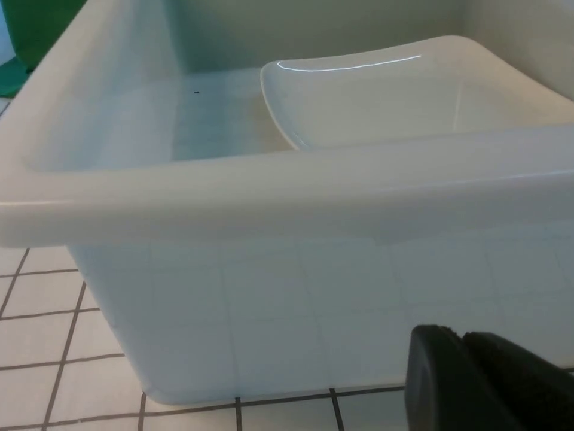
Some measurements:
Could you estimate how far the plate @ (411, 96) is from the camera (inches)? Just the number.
21.5
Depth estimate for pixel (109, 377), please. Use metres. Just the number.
0.287
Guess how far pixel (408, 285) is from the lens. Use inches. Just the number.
8.5
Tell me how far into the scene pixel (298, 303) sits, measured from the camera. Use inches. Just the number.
8.6
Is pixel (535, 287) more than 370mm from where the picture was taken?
no
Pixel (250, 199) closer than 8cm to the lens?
no
